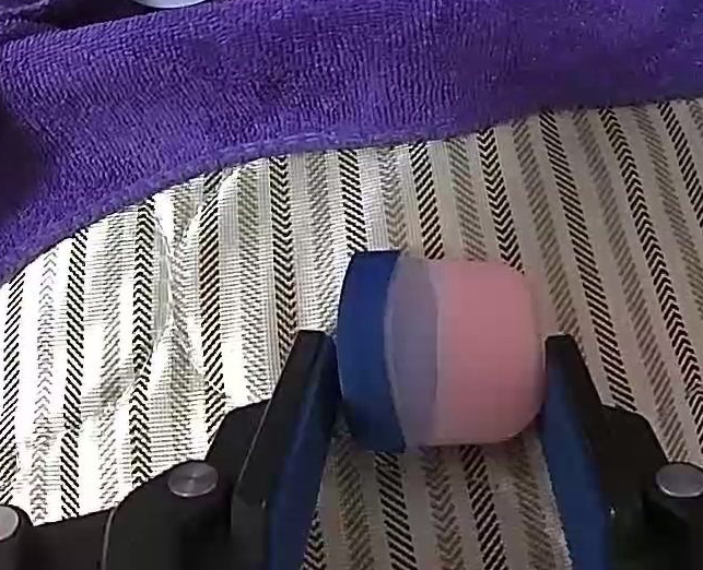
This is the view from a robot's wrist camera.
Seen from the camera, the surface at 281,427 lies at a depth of 9 centimetres.
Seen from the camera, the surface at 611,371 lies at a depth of 13 centimetres.
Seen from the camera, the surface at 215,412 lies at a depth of 13 centimetres.
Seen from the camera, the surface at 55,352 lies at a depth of 13 centimetres.
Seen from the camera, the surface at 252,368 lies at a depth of 13 centimetres.
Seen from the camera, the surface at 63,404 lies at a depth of 13 centimetres.
